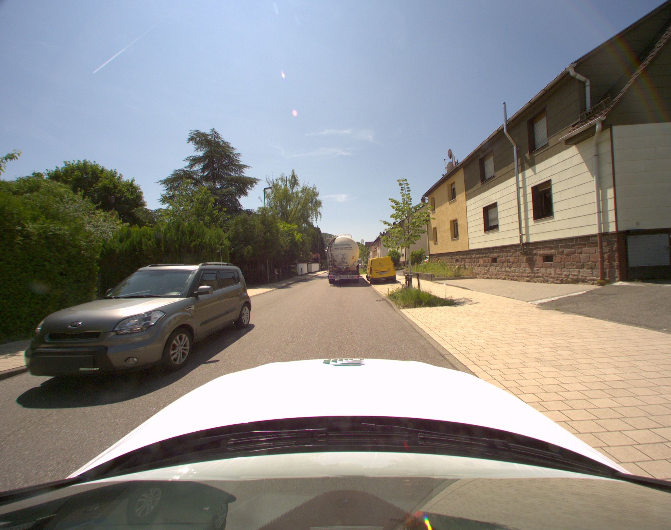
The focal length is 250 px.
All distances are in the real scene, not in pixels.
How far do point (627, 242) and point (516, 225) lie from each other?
15.1 feet

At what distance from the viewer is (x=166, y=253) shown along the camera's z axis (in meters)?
12.3

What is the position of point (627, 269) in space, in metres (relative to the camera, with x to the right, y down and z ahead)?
(8.63, 0.18, 7.53)

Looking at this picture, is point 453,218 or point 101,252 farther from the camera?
point 453,218

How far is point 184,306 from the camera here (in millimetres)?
4143

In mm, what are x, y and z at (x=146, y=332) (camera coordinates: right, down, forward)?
(-2800, 976, 3622)

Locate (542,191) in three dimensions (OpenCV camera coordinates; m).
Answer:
(8.51, -2.99, 10.55)

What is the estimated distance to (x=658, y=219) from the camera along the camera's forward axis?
747cm

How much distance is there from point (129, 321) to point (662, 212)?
1343 centimetres

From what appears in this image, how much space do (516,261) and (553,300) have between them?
546cm

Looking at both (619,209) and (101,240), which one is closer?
(101,240)

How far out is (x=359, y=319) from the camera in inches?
272

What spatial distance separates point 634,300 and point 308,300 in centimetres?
987

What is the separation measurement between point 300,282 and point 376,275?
8.96m

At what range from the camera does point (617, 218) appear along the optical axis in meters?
7.47

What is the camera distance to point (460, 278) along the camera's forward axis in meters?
16.2

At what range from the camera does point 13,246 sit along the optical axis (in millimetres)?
5184

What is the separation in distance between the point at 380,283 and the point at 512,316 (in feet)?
43.3

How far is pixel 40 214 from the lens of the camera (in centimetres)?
584

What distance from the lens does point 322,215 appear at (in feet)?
132

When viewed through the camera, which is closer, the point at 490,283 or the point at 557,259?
the point at 557,259

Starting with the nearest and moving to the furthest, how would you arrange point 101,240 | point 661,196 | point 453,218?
1. point 101,240
2. point 661,196
3. point 453,218

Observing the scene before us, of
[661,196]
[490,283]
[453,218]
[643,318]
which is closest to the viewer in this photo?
[643,318]
